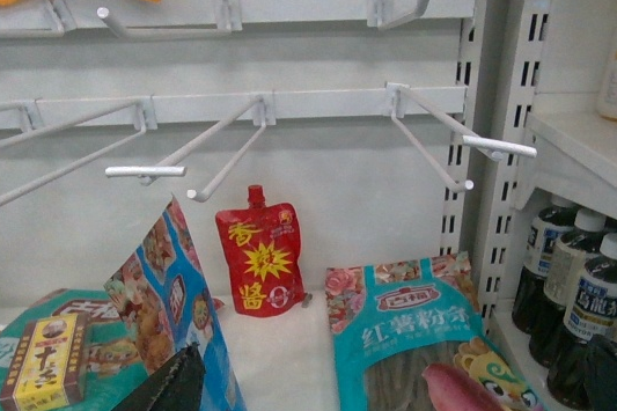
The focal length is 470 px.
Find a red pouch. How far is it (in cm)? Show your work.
Pixel: (261, 235)
Opposite edges: (226, 258), (299, 242)
Apparent span = sqrt((299 - 226)^2 + (258 - 242)^2) = 75 px
Real span: about 9.3 cm
Distance = focal length * real span / apparent span = 470 * 9.3 / 75 = 58.3 cm
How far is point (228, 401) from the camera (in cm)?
41.7
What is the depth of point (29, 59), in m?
0.490
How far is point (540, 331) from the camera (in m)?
0.601
